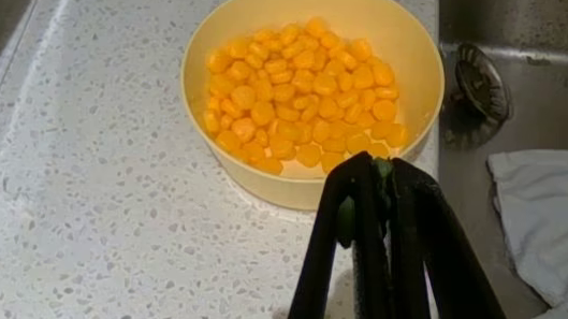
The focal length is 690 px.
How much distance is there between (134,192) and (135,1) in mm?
133

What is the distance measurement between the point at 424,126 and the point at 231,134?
0.297 ft

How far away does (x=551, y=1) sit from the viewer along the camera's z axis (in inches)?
23.69

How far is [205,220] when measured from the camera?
35.9 cm

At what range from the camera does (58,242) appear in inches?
14.04

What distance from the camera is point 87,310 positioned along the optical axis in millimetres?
336

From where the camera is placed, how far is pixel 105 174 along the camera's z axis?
37.7 centimetres

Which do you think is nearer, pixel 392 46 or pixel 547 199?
pixel 392 46

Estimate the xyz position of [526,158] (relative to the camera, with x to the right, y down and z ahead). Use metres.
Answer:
(0.210, -0.001, 0.593)

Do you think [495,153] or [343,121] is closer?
[343,121]

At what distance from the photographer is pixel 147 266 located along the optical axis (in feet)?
1.140

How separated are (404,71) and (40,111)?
20.4cm

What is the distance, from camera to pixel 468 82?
631mm

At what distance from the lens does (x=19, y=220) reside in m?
0.363

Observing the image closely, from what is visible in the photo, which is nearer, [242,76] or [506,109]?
[242,76]

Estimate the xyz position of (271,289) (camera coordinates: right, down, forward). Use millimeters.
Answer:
(-6, 64, 339)

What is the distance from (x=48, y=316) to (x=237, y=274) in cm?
9.3
